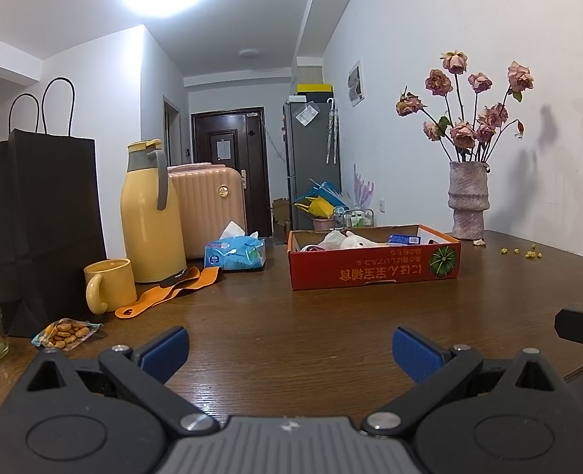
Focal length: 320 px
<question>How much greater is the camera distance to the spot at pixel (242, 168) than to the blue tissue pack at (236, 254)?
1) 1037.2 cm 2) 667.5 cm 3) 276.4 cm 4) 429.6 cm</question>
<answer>4</answer>
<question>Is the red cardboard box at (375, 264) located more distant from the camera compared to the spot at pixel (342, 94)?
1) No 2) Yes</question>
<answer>1</answer>
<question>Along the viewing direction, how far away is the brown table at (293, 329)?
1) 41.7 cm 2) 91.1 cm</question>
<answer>1</answer>
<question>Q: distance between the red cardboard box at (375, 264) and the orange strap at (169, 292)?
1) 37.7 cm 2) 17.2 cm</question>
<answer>1</answer>
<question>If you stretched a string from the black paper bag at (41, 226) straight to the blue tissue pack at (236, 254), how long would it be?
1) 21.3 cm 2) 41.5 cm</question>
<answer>2</answer>
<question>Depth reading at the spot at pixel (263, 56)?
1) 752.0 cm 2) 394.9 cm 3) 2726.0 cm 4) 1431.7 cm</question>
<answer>2</answer>
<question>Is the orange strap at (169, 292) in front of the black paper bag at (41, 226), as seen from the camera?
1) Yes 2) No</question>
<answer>2</answer>
